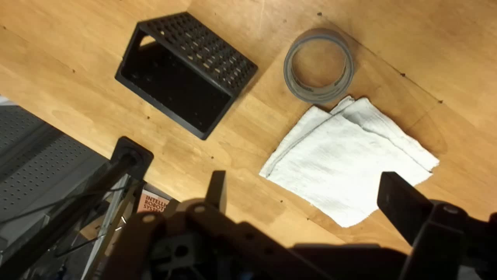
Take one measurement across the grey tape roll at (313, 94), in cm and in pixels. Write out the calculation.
True size ≈ 8.8 cm
Edges: (284, 65), (353, 65)
Apparent size = 353 - 284 = 69 px
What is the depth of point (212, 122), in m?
0.359
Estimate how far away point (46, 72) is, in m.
0.526
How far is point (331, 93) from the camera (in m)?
0.393
